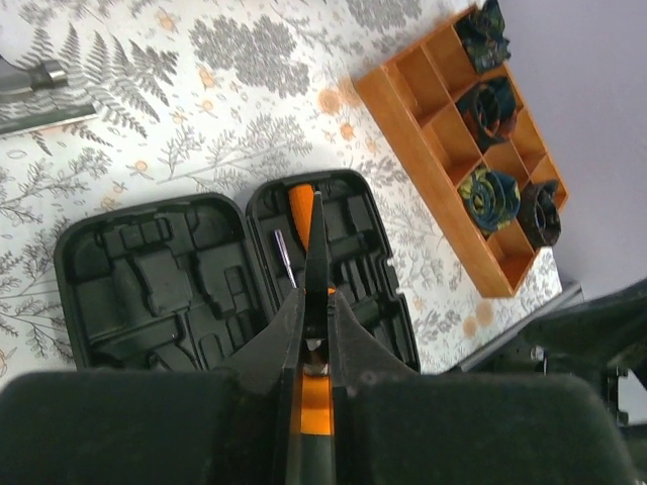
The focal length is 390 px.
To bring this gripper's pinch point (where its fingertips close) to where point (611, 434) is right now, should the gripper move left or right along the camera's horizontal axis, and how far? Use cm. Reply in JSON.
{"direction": "right", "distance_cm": 2.8}

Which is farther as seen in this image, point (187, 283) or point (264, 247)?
point (264, 247)

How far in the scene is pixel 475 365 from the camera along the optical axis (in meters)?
0.527

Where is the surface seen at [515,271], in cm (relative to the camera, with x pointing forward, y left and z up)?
(56.2, -27.1, -3.4)

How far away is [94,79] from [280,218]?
19.1 centimetres

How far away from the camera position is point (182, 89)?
13.98 inches

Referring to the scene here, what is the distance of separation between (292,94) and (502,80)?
0.305 metres

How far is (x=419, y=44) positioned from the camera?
1.577ft

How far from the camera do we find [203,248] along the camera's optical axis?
33.5 centimetres

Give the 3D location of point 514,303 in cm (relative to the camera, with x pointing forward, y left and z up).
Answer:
(60.9, -29.2, -8.7)

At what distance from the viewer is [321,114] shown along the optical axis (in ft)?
1.452

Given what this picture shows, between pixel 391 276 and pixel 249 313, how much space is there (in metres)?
0.161

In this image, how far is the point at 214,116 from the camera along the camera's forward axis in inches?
14.55

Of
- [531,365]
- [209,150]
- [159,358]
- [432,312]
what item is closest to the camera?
[159,358]

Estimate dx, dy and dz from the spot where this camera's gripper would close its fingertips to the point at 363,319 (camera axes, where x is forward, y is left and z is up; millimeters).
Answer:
(262, -42, -56)

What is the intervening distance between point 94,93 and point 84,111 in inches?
0.91

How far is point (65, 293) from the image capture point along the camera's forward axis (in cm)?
25.7

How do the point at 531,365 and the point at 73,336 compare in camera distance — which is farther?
the point at 531,365

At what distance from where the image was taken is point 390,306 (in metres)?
0.427

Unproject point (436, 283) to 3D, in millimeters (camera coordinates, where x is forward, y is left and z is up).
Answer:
(512, -143, -46)

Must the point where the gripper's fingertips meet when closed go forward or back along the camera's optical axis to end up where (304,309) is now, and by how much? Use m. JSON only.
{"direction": "back", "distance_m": 0.030}

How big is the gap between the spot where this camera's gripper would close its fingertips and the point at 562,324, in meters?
0.105

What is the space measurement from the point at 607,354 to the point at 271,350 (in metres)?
0.166

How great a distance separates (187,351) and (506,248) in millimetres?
480

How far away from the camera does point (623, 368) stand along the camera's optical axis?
183 mm

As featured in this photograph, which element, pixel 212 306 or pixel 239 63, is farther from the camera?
pixel 239 63

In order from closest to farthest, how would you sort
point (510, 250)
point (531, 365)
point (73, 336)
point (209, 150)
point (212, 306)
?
point (73, 336) → point (212, 306) → point (209, 150) → point (531, 365) → point (510, 250)
